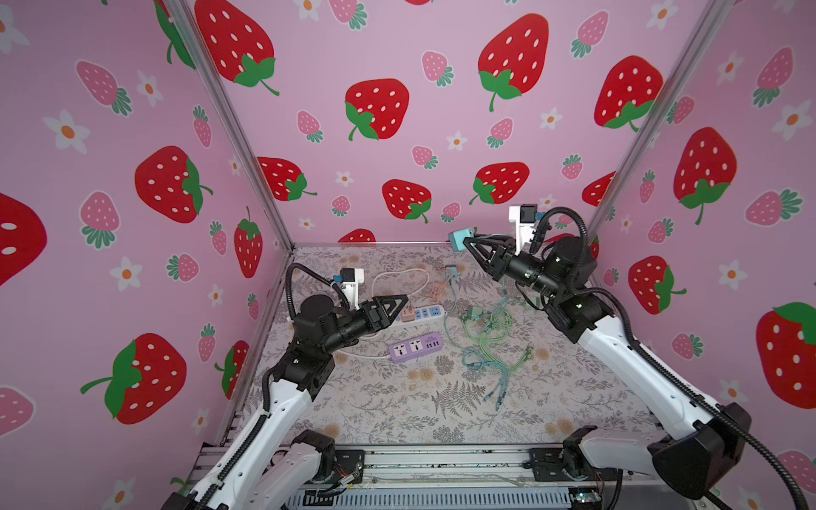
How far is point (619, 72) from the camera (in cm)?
81.5
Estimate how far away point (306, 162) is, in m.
1.000
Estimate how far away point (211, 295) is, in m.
0.820
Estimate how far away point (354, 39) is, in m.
0.760
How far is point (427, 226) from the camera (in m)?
1.219
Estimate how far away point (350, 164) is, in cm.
101.0
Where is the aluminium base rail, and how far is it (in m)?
(392, 478), 0.741 m
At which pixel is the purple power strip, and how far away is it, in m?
(410, 349), 0.926 m
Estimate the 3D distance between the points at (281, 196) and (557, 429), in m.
1.129
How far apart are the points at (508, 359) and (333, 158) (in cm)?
83.5
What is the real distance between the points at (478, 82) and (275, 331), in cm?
95.2
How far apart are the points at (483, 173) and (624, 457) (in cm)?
83.9
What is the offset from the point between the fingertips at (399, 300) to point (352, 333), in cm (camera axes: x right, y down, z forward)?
-8.7, 5.7, -8.7
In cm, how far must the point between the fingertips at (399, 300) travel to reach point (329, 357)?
20.4
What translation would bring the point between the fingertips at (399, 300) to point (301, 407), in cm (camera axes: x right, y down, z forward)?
-14.9, 16.2, -18.6
